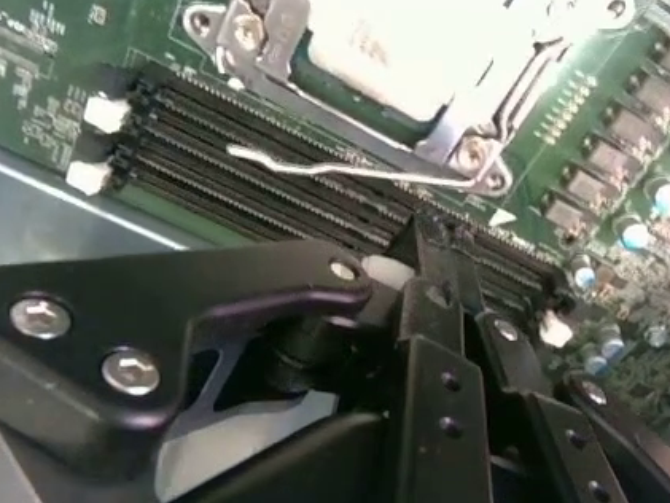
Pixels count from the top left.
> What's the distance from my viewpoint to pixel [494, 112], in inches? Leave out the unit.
6.8
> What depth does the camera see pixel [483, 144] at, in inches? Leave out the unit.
7.0
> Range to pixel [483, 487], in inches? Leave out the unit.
2.8
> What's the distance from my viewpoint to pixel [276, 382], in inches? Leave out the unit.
4.2
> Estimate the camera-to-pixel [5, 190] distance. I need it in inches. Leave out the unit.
7.5
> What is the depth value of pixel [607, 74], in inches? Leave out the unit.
6.7
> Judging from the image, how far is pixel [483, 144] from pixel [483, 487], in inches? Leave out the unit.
4.9
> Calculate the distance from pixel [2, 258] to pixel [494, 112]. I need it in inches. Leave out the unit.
5.3
